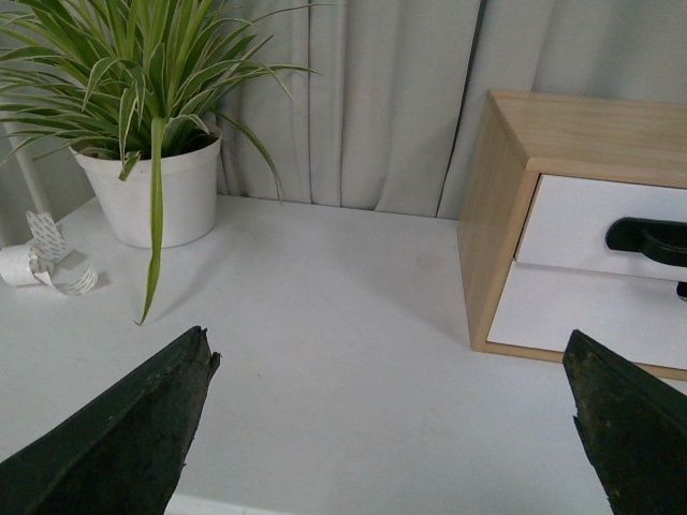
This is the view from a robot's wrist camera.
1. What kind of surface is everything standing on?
Everything stands on a smooth, plain white tabletop.
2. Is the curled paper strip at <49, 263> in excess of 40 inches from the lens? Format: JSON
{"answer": false}
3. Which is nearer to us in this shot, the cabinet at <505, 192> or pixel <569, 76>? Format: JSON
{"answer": "cabinet at <505, 192>"}
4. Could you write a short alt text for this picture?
A robot gripper's dark fingers reach over a white surface with a leafy potted plant on the left and a small wooden cabinet on the right.
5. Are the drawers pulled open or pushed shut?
Pushed shut
